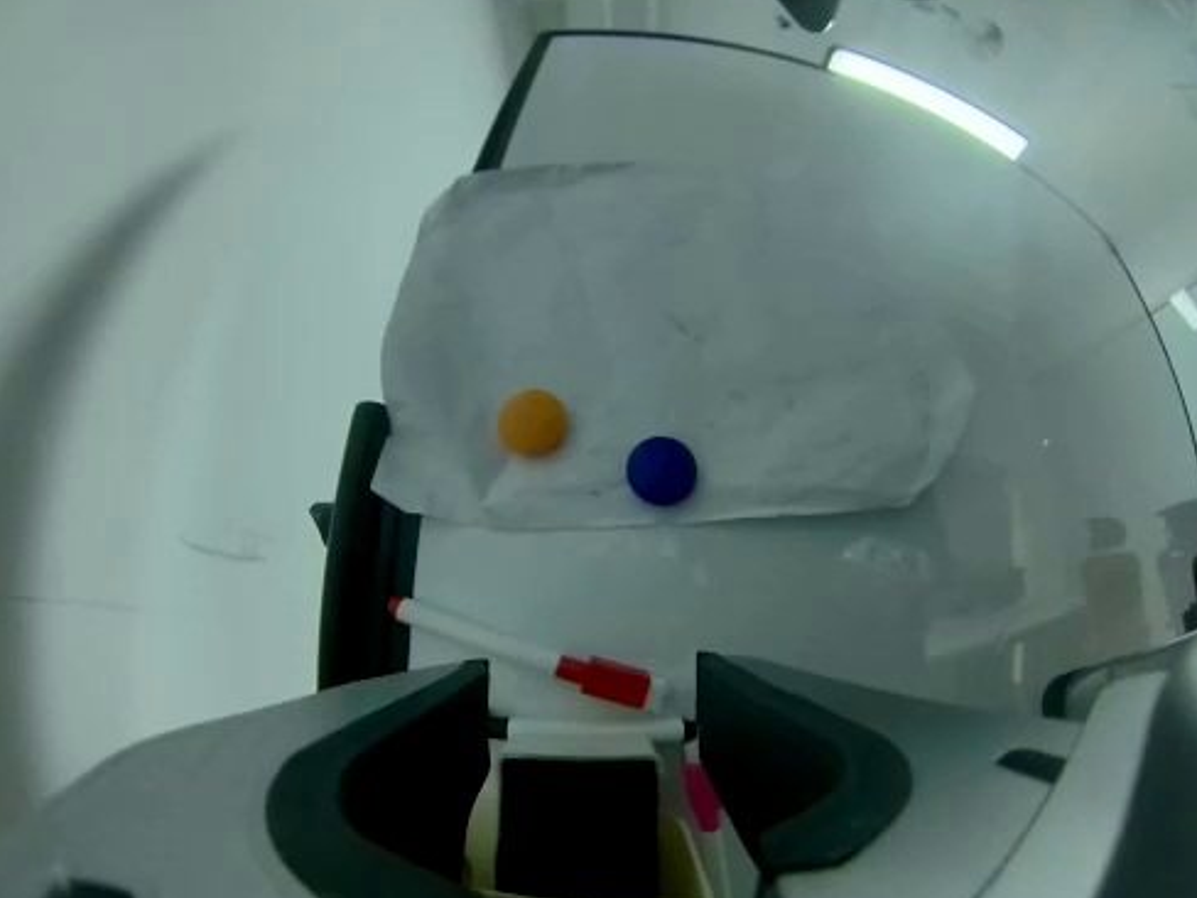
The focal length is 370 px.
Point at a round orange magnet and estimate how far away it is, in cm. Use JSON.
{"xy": [531, 423], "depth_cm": 15.7}
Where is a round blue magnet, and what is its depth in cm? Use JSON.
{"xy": [663, 469], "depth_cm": 14.8}
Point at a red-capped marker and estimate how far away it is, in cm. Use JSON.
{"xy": [526, 656], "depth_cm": 13.8}
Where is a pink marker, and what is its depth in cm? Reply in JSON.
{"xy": [700, 798], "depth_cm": 11.6}
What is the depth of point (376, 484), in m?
0.149
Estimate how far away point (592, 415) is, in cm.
16.2
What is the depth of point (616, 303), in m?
0.171
